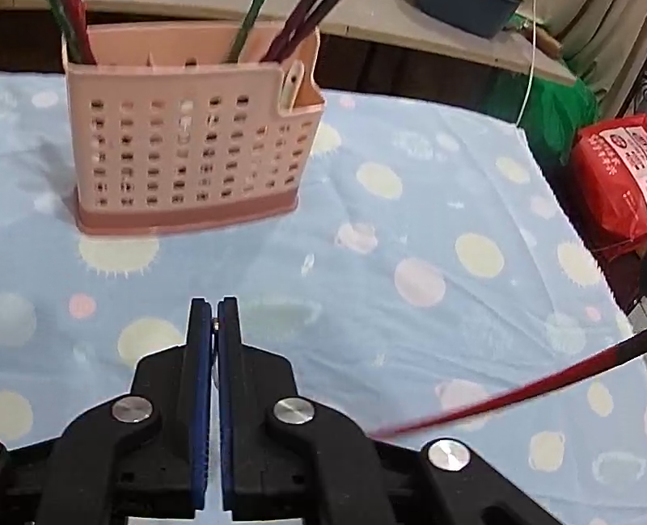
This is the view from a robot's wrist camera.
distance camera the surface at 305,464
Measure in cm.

7.5cm

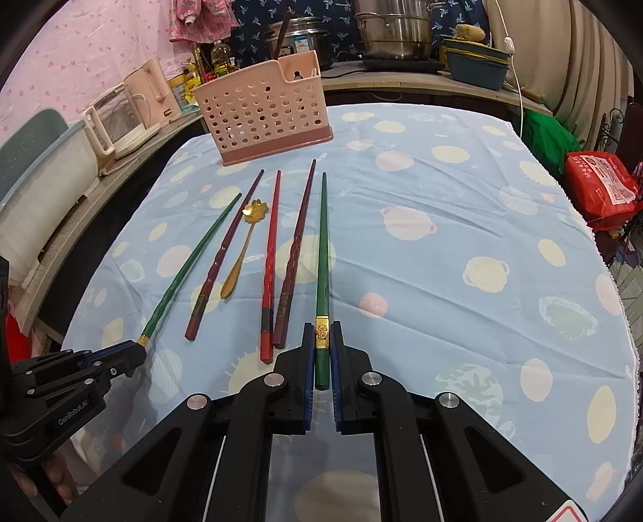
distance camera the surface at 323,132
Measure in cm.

33.8cm

